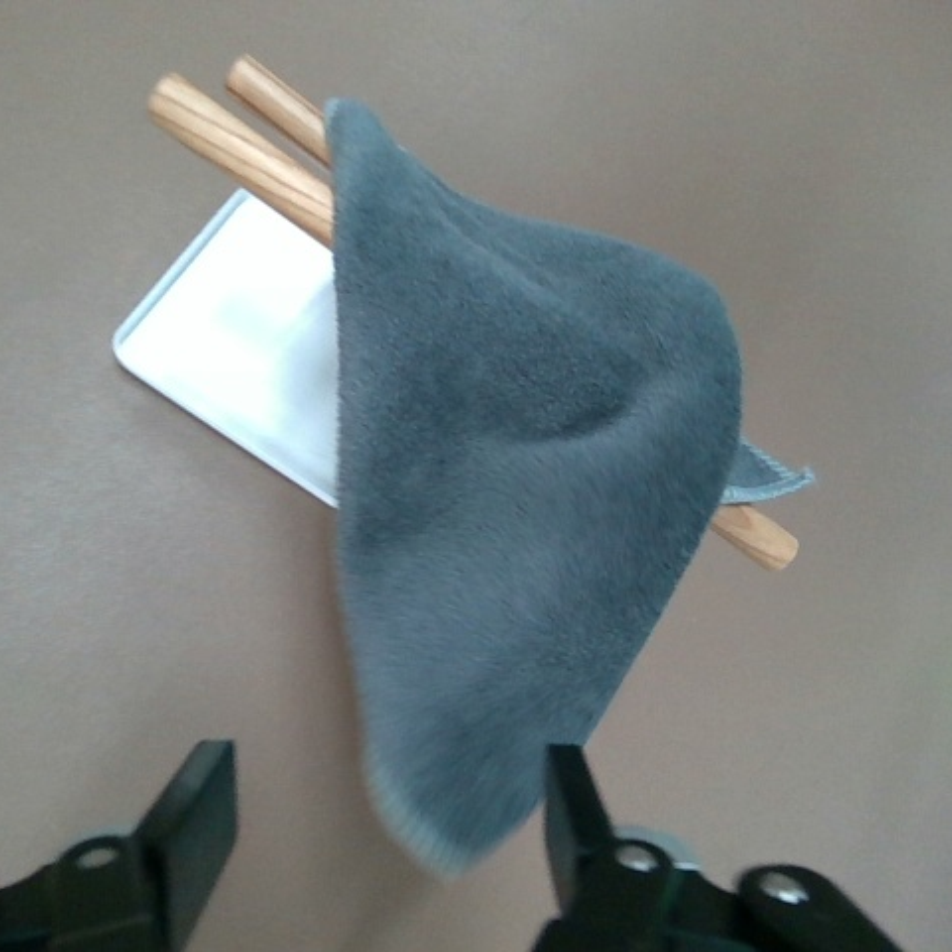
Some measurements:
What is the two-direction offset between the gripper axis and the rods?

left by 4.8 centimetres; up by 15.2 centimetres

The towel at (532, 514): lateral and vertical shift needed to align the TCP?

right by 3.6 centimetres; up by 5.0 centimetres

how far is the towel in front of gripper along the direction its pointing

4.8 centimetres

Find the depth of the rods.

20.7 centimetres

